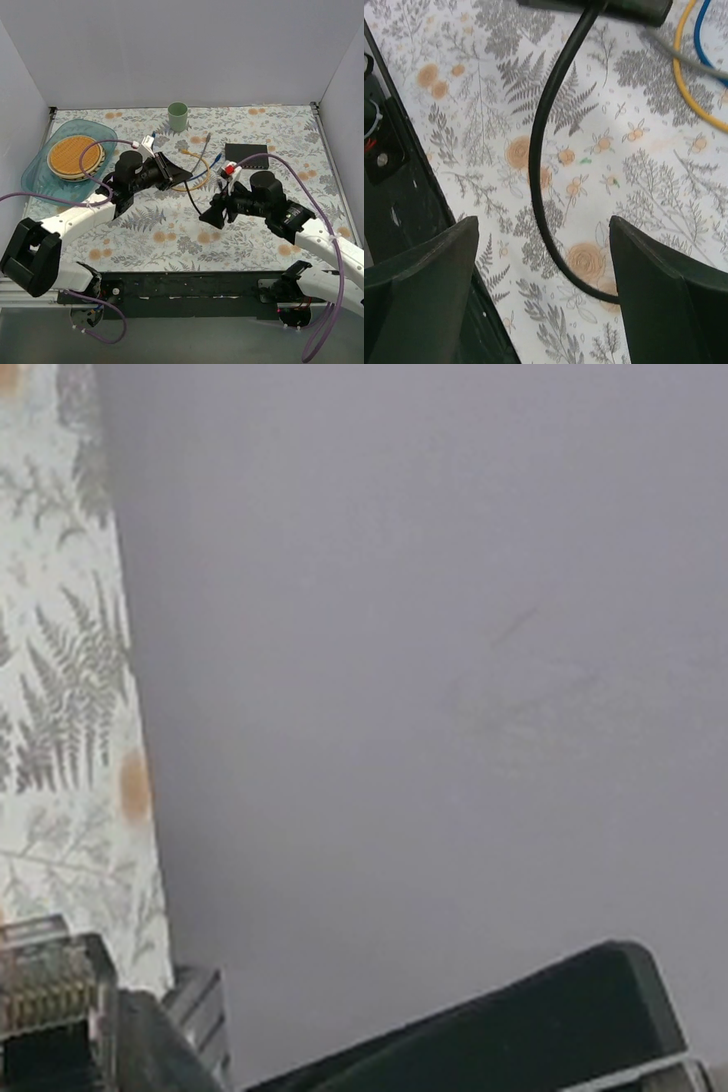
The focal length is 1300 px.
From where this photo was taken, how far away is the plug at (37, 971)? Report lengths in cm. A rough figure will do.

13cm

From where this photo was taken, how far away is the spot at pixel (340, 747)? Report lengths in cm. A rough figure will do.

73cm

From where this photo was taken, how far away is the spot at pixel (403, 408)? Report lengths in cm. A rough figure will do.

69cm

